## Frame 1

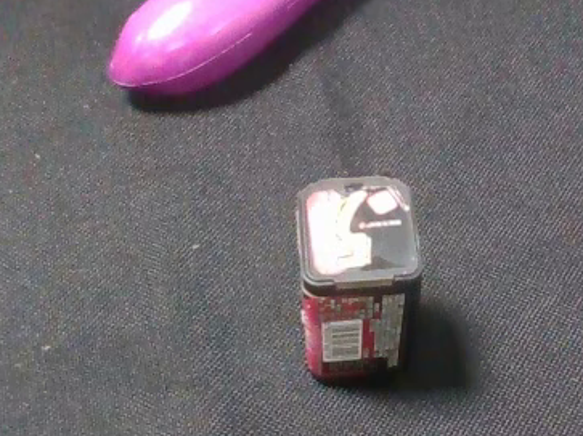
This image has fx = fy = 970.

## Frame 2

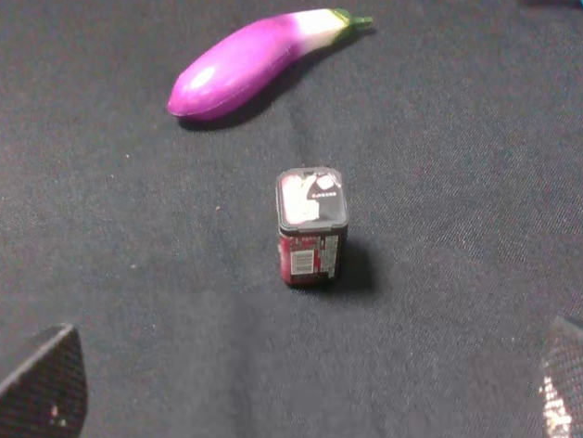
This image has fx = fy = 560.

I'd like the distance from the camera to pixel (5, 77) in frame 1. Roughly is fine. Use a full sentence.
Pixel (5, 77) in frame 1 has a depth from the camera of 495 millimetres.
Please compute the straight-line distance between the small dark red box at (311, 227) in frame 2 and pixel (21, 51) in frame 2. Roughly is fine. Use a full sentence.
The estimated distance from pixel (21, 51) in frame 2 to the small dark red box at (311, 227) in frame 2 is 363 millimetres.
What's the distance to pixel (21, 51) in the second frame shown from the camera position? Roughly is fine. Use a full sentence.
From where the picture was taken, pixel (21, 51) in the second frame shown is about 527 millimetres away.
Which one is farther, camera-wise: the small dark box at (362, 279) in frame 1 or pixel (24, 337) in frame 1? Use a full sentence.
When the small dark box at (362, 279) in frame 1 and pixel (24, 337) in frame 1 are compared by camera distance, the farther is pixel (24, 337) in frame 1.
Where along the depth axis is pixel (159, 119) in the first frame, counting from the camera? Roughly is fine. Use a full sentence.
Pixel (159, 119) in the first frame is at a depth of 477 millimetres.
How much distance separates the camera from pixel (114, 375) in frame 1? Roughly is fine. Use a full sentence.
Along the camera's viewing axis, pixel (114, 375) in frame 1 is 399 millimetres out.
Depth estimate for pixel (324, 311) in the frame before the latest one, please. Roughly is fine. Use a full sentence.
Pixel (324, 311) in the frame before the latest one sits 344 millimetres from the camera.
